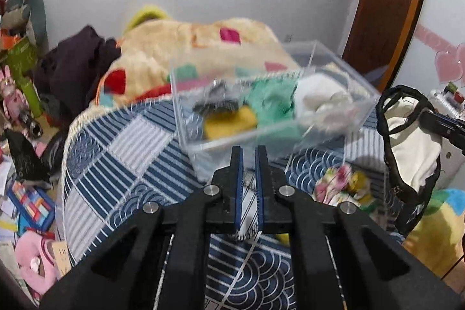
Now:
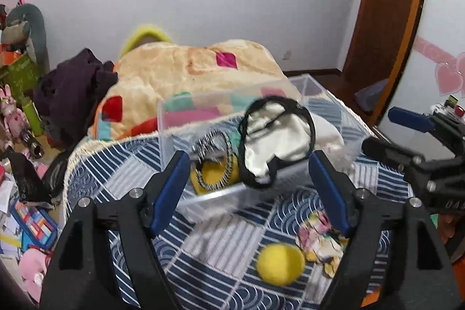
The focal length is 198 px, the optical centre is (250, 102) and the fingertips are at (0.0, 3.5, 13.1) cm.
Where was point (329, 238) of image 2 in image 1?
[347, 196]
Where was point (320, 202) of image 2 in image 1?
[334, 161]
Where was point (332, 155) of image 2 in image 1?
[344, 115]
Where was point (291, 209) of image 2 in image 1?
[305, 166]
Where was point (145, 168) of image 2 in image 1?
[151, 128]
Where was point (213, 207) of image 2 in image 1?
[222, 161]
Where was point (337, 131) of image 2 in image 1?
[346, 94]
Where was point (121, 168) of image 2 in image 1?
[126, 130]
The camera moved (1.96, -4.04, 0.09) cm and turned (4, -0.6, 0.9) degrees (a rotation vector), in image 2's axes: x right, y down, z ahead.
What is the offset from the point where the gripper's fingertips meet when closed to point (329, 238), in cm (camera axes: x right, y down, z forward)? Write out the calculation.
Match in image 1: (347, 196)
Lens distortion: too large to triangulate
Depth ≈ 17.2 cm
Right of the camera ≈ 9.0 cm
Down from the camera ≈ 15.4 cm
From the fingertips = (right, down, depth) - fingertips = (9.0, 15.4, 17.2) - (0.0, 3.5, 13.1) = (9.0, 11.9, 4.1) cm
Between the fingers? no
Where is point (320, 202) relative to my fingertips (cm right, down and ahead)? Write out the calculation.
Match in image 1: (334, 161)
Lens distortion: too large to triangulate
Depth ≈ 22.6 cm
Right of the camera ≈ 9.3 cm
Down from the camera ≈ 13.3 cm
From the fingertips = (right, down, depth) - fingertips = (9.3, 13.3, 22.6) - (0.0, 3.5, 13.1) = (9.3, 9.8, 9.5) cm
Between the fingers? no
